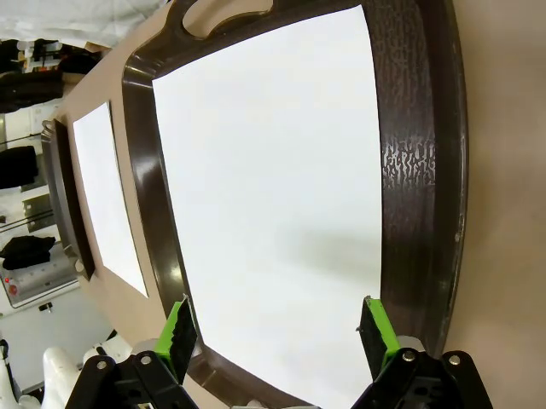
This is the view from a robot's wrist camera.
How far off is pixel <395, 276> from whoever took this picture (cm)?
~15.8 cm

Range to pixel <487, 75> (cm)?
~10.6 cm

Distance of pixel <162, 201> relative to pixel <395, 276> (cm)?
~23.4 cm

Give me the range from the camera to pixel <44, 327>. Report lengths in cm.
~336.9 cm

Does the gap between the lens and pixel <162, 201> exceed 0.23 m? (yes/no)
yes

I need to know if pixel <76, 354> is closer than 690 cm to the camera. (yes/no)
yes

